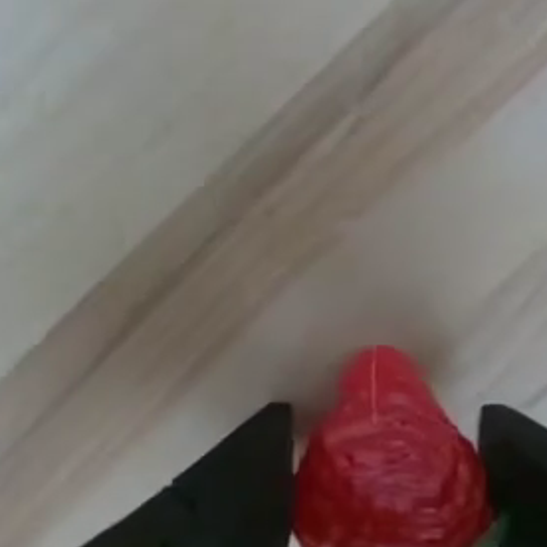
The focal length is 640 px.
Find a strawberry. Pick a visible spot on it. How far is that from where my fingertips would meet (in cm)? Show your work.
Where the fingertips would meet: pixel (395, 439), depth ≈ 11.0 cm
Strawberry: pixel (395, 516), depth ≈ 9.1 cm
Forward = object depth - fingertip depth = 9.1 - 11.0 = -1.9 cm
Right of the fingertips ≈ -0.2 cm
Down from the fingertips ≈ 0.8 cm
Distance = √(forward² + right² + down²) = √((-1.9)² + (-0.2)² + 0.8²) = 2.1 cm
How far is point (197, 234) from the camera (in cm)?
9.1
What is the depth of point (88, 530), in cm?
10.8
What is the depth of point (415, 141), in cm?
9.2
